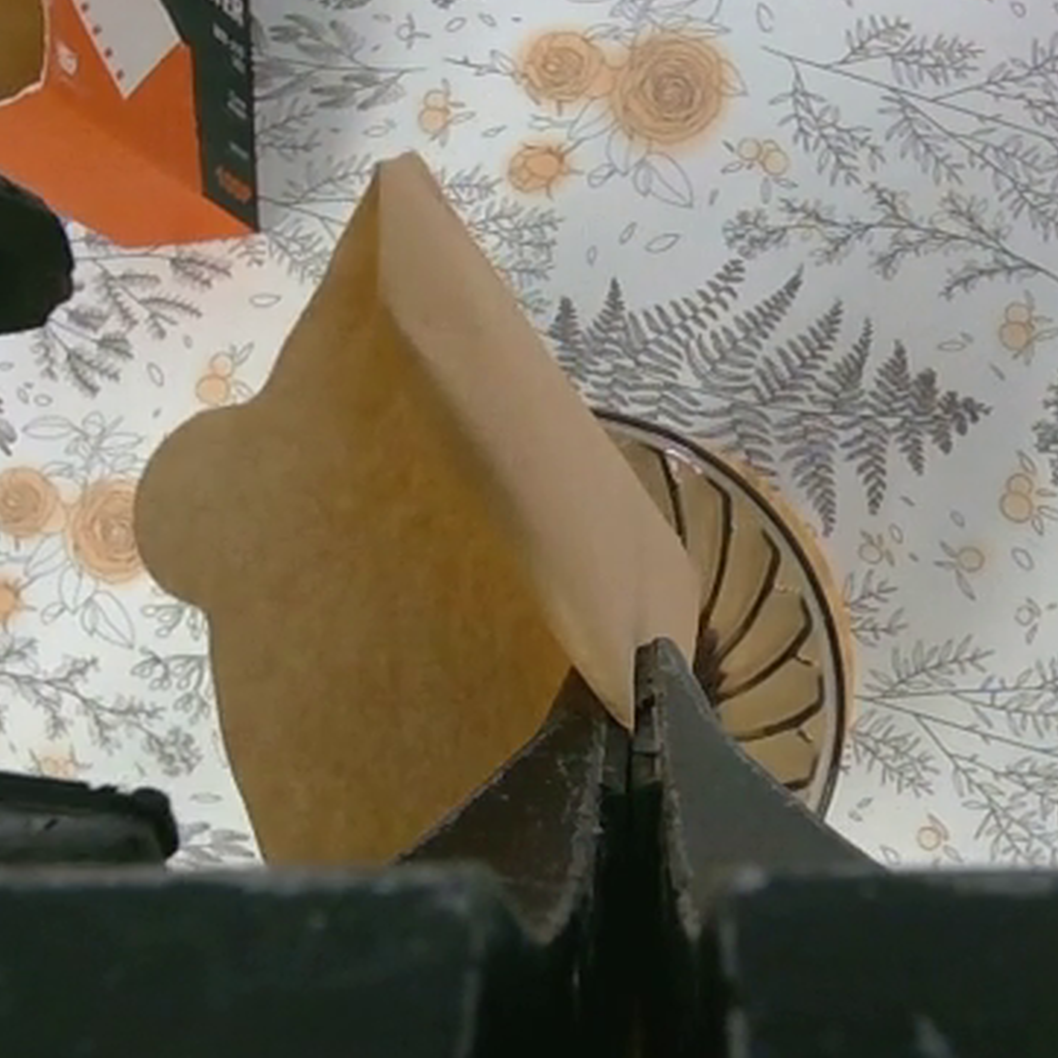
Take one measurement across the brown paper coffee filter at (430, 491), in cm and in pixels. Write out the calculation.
Real size ≈ 4.6 cm
Edges: (211, 639), (574, 394)
Size in pixels = √((574 − 211)² + (639 − 394)²) = 438 px
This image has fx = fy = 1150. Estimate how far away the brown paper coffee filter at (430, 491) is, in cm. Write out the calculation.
Distance from the camera = focal length × real size ÷ size in pixels = 1150 × 4.6 ÷ 438 = 12.1 cm
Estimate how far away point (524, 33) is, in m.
0.426
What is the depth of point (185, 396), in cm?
43.3
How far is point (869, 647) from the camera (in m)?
0.399
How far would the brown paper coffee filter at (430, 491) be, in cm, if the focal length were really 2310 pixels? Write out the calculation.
Distance from the camera = focal length × real size ÷ size in pixels = 2310 × 4.6 ÷ 438 = 24.3 cm
